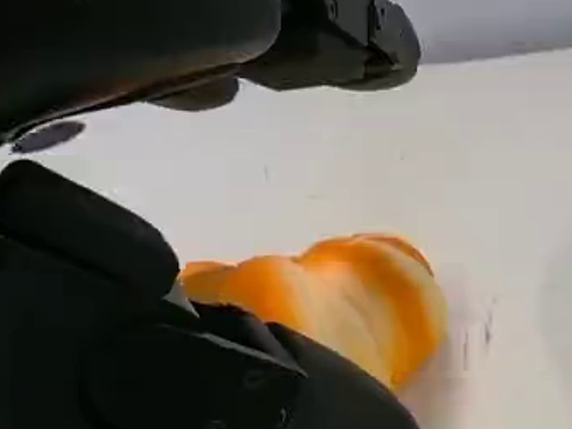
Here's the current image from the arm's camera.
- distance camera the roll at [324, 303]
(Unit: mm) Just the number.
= 191
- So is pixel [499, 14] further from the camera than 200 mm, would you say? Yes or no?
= Yes.
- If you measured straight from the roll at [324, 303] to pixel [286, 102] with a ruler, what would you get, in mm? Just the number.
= 290
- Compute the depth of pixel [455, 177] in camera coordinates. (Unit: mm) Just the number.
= 326
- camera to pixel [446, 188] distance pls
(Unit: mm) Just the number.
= 320
